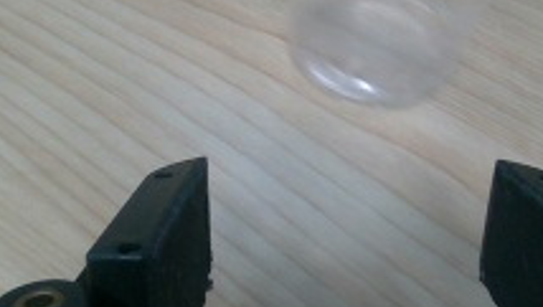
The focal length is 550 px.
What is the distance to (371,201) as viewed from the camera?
5.26 inches

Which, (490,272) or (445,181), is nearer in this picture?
(490,272)

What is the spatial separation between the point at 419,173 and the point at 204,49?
0.232 ft

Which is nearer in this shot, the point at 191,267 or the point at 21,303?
the point at 21,303

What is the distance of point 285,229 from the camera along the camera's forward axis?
0.130m

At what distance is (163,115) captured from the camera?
14.8cm

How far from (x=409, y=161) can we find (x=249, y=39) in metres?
0.059

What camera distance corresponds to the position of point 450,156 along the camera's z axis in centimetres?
14.0

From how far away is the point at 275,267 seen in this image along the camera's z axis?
0.125 meters

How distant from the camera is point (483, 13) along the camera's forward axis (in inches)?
6.60

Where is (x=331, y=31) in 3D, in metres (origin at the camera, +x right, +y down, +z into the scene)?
(0.017, -0.035, 0.160)

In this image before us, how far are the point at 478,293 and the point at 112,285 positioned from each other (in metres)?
0.085

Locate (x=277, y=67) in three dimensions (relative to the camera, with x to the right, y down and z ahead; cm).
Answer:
(0.2, -2.4, 15.7)

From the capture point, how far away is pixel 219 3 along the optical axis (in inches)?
6.75

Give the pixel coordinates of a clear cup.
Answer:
[374, 34]

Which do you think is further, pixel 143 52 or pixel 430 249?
pixel 143 52

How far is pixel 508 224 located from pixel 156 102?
0.097 meters

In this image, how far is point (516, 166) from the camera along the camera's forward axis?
0.092 meters
